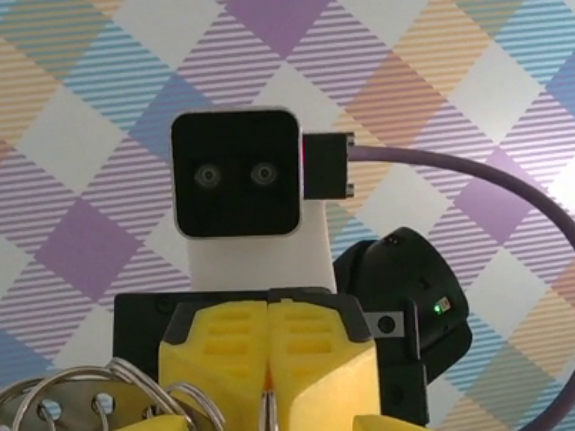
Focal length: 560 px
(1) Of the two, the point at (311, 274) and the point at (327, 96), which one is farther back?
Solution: The point at (327, 96)
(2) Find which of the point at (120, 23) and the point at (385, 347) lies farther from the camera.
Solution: The point at (120, 23)
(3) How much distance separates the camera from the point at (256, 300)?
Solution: 0.161 m
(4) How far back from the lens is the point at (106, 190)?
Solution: 0.625 m
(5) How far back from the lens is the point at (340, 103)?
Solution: 0.652 m
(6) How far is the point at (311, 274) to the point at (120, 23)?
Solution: 0.504 m
